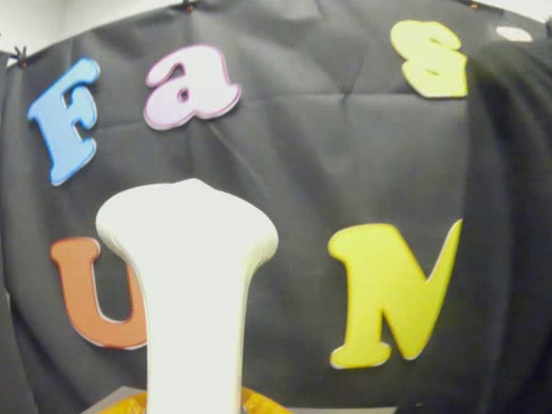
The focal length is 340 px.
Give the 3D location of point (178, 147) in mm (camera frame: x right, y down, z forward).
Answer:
(-195, -146, 681)

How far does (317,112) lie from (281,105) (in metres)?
0.074

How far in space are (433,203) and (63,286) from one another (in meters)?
0.817

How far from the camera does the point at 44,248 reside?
2.142 ft

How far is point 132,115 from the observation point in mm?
679

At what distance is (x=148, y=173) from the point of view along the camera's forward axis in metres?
0.671

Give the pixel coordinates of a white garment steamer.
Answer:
(190, 314)

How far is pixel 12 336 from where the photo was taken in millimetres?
576

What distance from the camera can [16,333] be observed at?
606 millimetres

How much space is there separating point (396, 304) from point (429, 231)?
16.7 centimetres

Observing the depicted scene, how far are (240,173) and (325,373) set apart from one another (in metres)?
0.484

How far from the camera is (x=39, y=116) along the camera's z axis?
66.4 cm

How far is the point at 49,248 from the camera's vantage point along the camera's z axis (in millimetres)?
659

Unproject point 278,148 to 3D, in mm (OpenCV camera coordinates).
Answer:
(8, -132, 662)

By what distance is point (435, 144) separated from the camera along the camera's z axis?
24.24 inches
